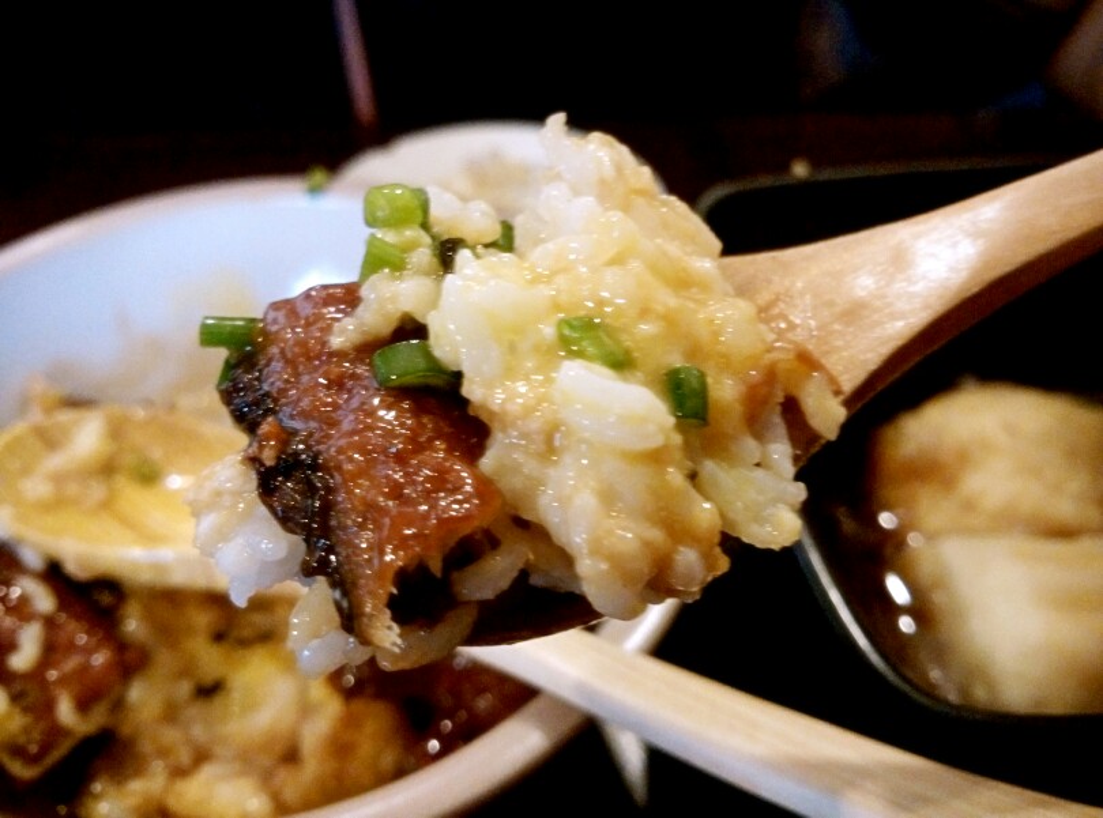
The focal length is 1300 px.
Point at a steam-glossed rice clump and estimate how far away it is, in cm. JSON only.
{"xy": [508, 419], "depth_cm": 13.2}
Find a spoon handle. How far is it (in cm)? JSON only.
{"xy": [755, 734], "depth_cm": 16.2}
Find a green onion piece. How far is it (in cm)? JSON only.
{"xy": [411, 366], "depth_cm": 13.6}
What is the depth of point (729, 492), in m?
0.140
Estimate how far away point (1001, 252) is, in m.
0.166
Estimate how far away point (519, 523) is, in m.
0.139
